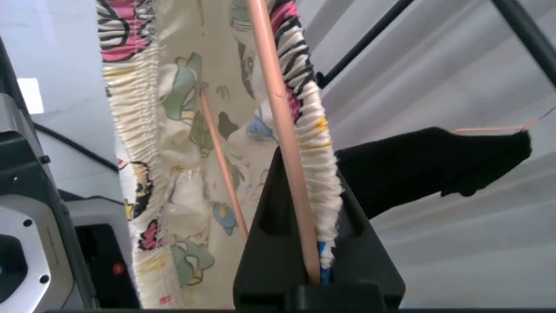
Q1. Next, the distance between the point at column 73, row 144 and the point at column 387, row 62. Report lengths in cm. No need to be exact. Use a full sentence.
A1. As the crow flies, the point at column 73, row 144 to the point at column 387, row 62 is 128 cm.

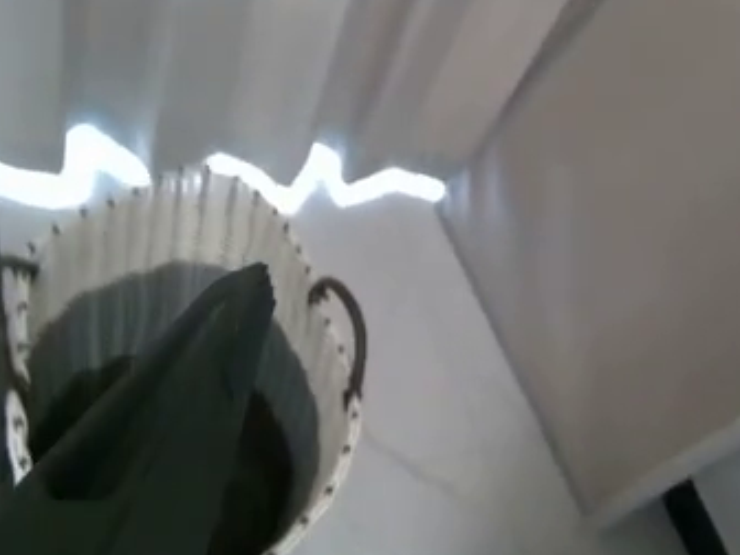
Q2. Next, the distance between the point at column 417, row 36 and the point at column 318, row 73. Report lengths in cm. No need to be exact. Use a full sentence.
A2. As the crow flies, the point at column 417, row 36 to the point at column 318, row 73 is 19 cm.

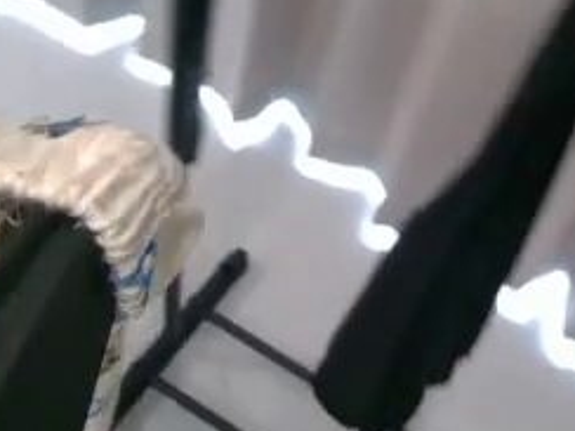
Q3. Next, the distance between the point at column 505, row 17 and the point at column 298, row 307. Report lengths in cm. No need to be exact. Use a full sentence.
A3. As the crow flies, the point at column 505, row 17 to the point at column 298, row 307 is 60 cm.

